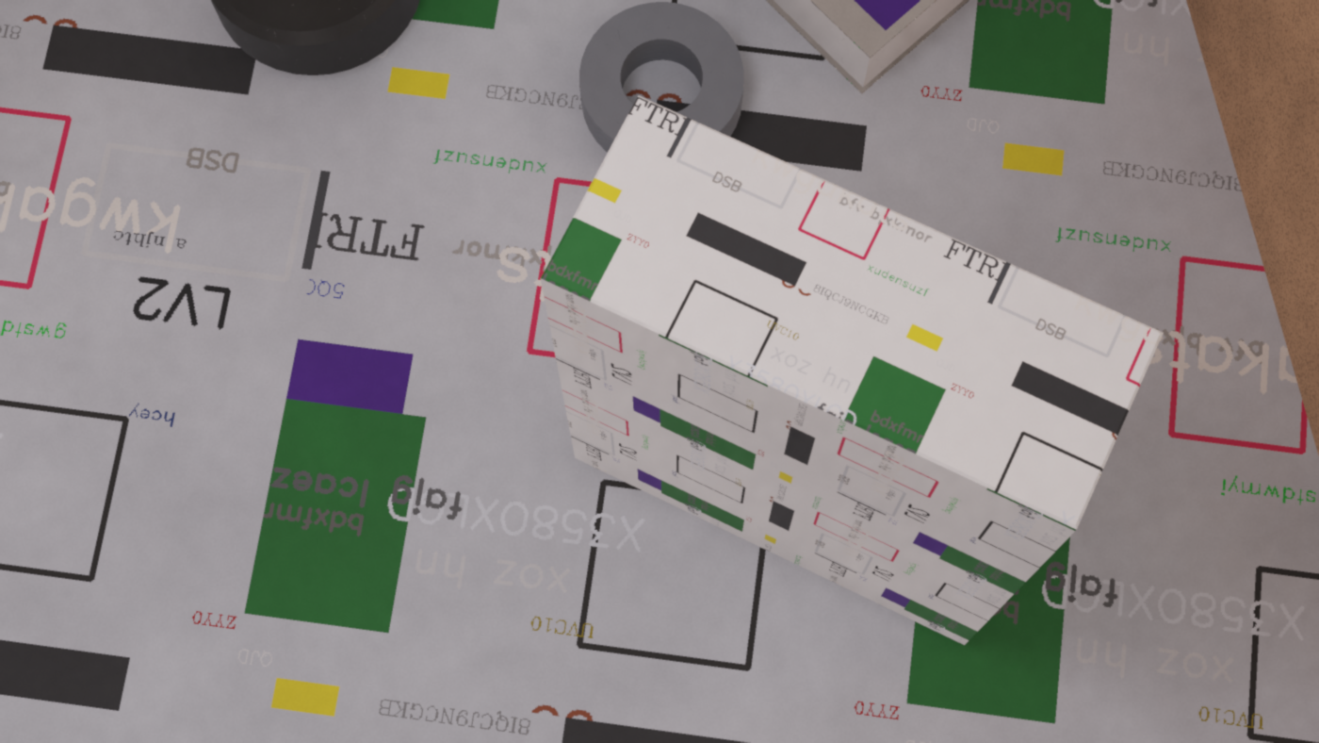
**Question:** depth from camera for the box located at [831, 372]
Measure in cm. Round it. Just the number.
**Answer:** 54

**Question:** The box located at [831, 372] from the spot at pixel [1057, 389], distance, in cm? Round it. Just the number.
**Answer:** 6

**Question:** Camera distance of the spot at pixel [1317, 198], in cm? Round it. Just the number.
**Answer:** 70

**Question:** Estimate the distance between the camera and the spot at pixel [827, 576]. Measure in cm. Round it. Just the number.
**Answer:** 73

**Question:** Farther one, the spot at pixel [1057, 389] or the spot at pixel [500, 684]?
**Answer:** spot at pixel [500, 684]

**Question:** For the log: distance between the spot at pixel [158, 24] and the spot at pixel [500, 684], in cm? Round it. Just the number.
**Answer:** 30

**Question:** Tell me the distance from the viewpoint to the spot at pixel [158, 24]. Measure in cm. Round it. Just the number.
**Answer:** 80

